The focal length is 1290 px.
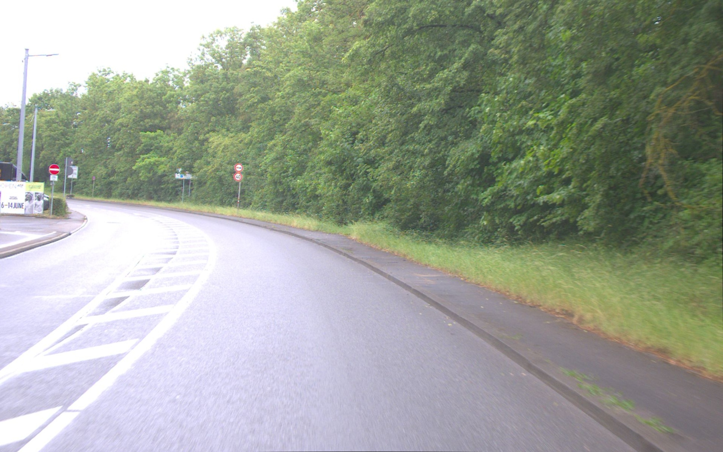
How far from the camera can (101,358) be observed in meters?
12.5

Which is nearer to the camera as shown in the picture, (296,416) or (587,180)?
(296,416)

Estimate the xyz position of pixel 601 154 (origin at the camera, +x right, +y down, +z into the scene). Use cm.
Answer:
(485, -133, 2581)

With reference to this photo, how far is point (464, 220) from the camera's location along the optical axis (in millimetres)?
41481

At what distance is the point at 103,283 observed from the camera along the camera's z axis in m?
23.0

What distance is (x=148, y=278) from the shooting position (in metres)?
24.4

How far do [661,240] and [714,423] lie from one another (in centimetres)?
1694

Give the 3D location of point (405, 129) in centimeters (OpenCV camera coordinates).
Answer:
(147, -289, 4082)

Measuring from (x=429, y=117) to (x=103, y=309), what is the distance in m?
22.2

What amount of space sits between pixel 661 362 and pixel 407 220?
32.0 m

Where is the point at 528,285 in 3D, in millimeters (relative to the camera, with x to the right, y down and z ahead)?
(2610, 986, 19938)

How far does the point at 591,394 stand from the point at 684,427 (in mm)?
1368

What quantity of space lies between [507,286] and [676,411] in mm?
12400

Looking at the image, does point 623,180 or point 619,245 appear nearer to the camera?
point 623,180

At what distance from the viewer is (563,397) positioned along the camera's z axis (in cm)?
1036

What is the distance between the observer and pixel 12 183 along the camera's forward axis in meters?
70.8

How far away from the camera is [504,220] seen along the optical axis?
3545 centimetres

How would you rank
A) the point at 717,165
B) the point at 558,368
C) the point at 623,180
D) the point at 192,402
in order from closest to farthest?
the point at 192,402
the point at 558,368
the point at 717,165
the point at 623,180

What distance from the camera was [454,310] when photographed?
58.6ft

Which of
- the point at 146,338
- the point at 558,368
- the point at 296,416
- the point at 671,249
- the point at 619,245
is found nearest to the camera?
the point at 296,416

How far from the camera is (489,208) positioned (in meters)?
36.3

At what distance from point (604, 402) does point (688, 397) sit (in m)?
0.76

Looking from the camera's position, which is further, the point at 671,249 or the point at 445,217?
the point at 445,217
